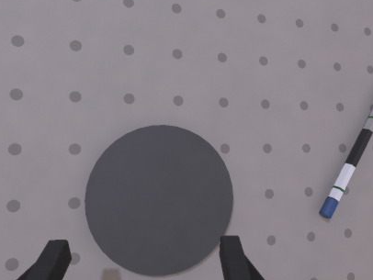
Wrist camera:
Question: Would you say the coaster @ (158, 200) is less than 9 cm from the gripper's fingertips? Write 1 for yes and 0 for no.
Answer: 1

